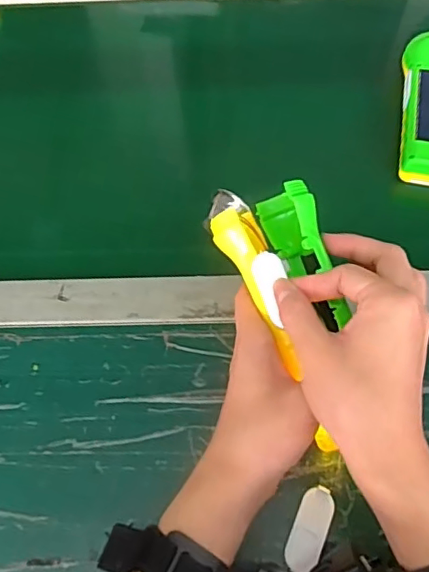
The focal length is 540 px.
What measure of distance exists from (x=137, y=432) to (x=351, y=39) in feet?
2.478

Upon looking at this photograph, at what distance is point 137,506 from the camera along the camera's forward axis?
363 mm

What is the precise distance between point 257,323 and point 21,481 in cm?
18.9

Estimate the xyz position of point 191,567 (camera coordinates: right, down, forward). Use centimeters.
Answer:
(-1.3, 14.2, 29.7)

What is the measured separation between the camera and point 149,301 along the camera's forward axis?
1.407ft

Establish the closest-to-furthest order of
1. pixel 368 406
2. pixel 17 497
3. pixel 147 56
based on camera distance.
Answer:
pixel 368 406 < pixel 17 497 < pixel 147 56

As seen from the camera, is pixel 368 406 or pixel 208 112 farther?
pixel 208 112

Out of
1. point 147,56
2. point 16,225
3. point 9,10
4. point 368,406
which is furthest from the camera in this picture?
point 16,225

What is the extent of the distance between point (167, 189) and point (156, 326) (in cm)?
48.9

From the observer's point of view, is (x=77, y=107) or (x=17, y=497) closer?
(x=17, y=497)

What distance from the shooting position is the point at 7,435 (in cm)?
38.5

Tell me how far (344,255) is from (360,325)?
69 millimetres

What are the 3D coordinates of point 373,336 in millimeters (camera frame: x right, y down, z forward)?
(82, 24, 286)

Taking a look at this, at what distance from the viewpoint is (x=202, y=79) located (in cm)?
80.4

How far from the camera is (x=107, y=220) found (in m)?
0.881

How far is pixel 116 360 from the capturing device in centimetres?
40.9

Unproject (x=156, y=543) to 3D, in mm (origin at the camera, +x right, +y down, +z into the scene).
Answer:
(-31, 132, 299)

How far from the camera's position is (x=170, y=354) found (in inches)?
16.19

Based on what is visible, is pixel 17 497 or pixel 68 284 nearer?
pixel 17 497

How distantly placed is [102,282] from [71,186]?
0.446 metres

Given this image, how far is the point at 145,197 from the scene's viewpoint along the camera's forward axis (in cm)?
87.5

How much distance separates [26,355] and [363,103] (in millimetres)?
748

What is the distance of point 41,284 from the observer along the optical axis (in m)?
0.435
